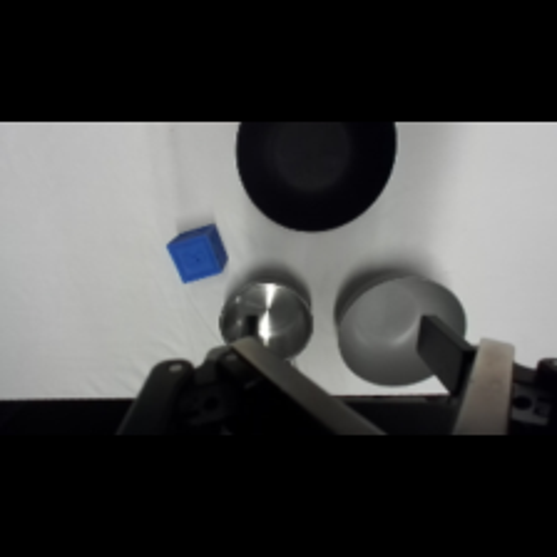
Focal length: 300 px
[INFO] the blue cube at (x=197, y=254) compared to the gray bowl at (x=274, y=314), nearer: the blue cube
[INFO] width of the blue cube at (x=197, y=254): 2.6 inches
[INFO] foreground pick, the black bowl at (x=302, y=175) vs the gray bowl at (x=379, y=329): the black bowl
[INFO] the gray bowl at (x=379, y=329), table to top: 2.3 inches
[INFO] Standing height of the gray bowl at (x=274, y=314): 1.2 inches
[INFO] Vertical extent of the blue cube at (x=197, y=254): 2.0 inches
